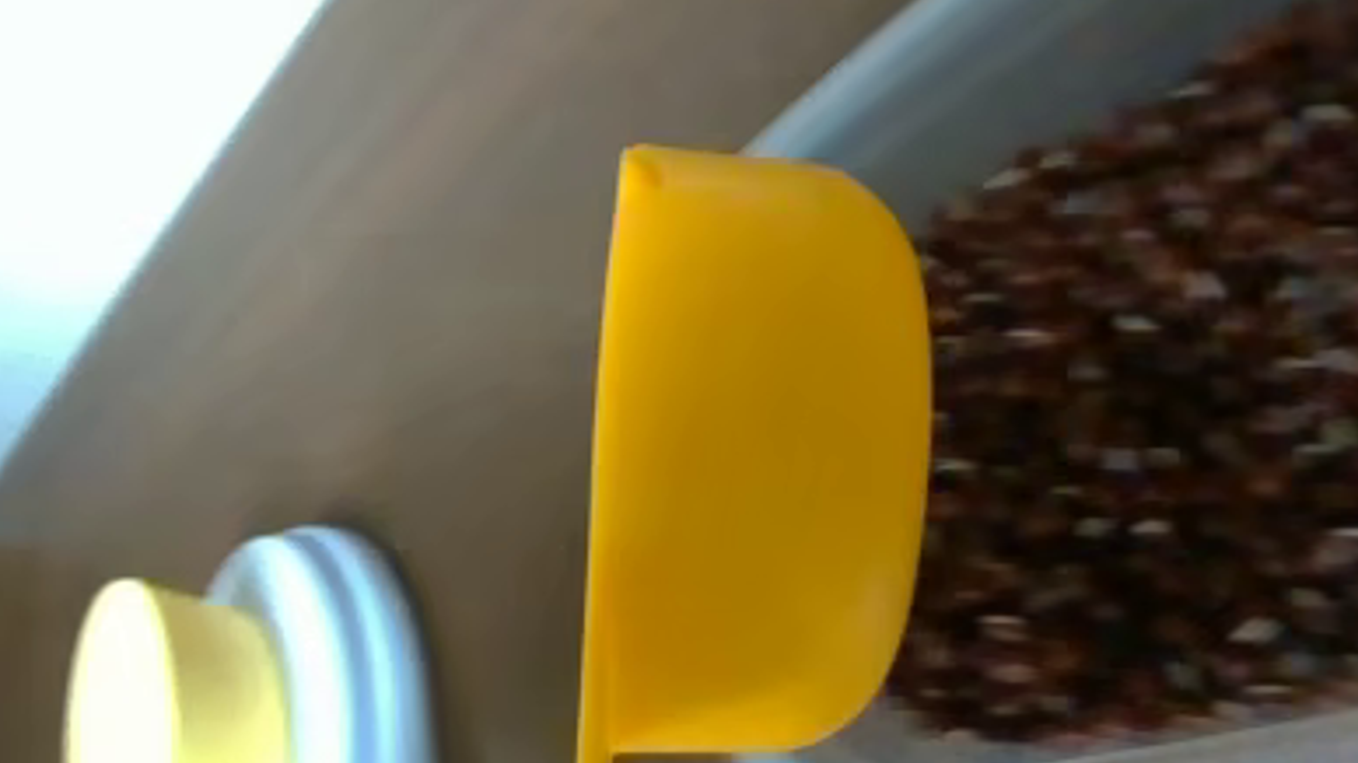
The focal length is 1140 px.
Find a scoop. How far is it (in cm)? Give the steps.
Pixel: (764, 362)
Opposite edges: (744, 749), (777, 162)
Apparent span = sqrt((777 - 744)^2 + (749 - 162)^2) = 588 px
Actual span ≈ 5.8 cm
Distance from the camera = focal length * actual span / apparent span = 1140 * 5.8 / 588 = 11.2 cm
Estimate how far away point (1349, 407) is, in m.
0.148
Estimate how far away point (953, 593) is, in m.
0.186
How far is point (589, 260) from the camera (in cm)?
34.8
